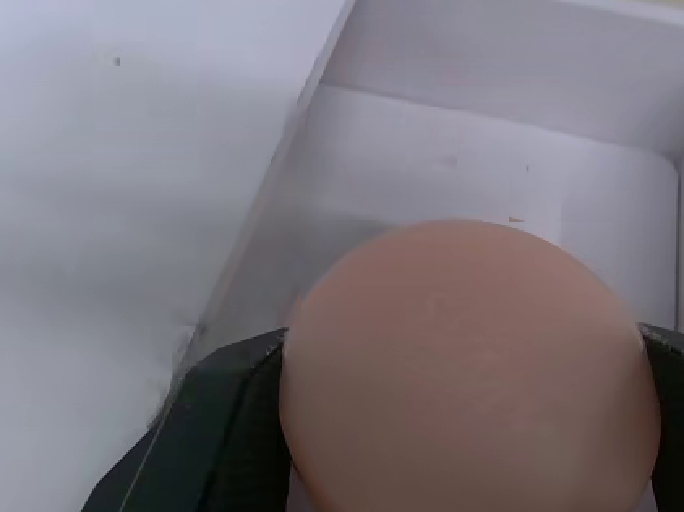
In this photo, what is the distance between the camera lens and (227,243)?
3.72 inches

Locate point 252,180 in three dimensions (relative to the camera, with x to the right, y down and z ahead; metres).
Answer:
(-0.013, -0.011, 0.100)

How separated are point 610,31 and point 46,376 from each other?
125mm

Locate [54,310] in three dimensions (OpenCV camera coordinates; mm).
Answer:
(-38, 7, 89)

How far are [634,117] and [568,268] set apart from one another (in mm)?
80

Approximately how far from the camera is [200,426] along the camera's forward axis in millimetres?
66

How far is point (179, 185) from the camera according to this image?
0.099 metres

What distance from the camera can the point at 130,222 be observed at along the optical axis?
96mm

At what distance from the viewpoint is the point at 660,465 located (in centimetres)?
8.1

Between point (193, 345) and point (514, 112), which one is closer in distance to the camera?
point (193, 345)

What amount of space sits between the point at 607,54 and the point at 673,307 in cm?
5.8

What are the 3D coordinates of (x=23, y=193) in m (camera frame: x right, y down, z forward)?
(-0.047, -0.009, 0.099)

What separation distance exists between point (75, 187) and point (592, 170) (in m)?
0.116

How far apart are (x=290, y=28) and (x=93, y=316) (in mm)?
61

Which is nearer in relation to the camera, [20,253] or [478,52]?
[20,253]

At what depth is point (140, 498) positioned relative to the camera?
60 millimetres

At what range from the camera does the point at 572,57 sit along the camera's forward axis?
14.1 cm

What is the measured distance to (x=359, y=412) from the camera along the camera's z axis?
0.078 m

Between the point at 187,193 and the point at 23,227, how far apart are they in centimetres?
2.3

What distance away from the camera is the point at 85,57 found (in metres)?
0.113

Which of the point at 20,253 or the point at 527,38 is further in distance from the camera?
the point at 527,38
